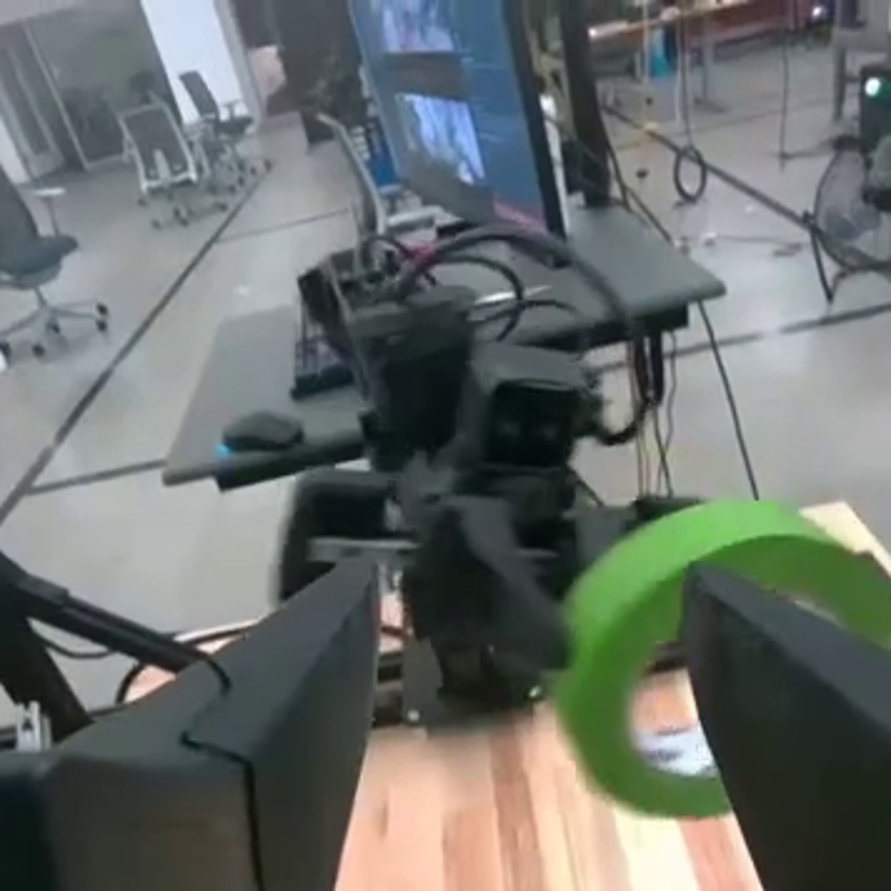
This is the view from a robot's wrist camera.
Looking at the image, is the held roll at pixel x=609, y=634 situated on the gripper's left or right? Right
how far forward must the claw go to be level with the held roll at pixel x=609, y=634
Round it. 12 centimeters
